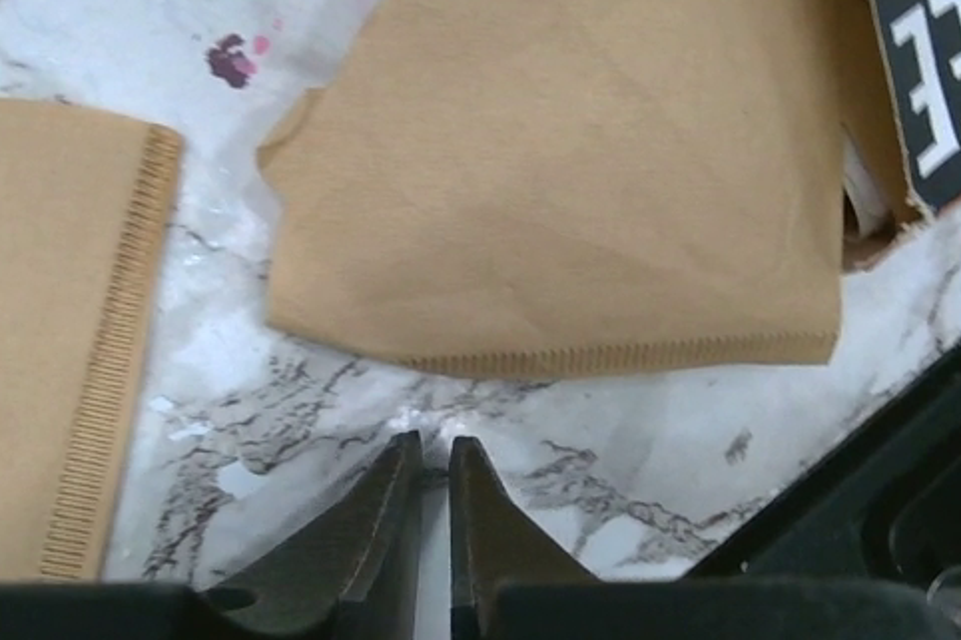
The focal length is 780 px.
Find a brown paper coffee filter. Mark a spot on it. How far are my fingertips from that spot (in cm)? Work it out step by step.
Where the fingertips would meet: pixel (435, 453), depth ≈ 14.9 cm
Brown paper coffee filter: pixel (565, 166), depth ≈ 14.1 cm
Ahead = object depth - fingertip depth = 14.1 - 14.9 = -0.8 cm
Right of the fingertips ≈ 2.4 cm
Down from the fingertips ≈ -5.3 cm
Straight-line distance = sqrt(ahead^2 + right^2 + down^2) = sqrt((-0.8)^2 + 2.4^2 + (-5.3)^2) = 5.9 cm
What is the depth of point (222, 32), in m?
0.143
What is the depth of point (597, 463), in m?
0.170
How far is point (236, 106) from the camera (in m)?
0.144
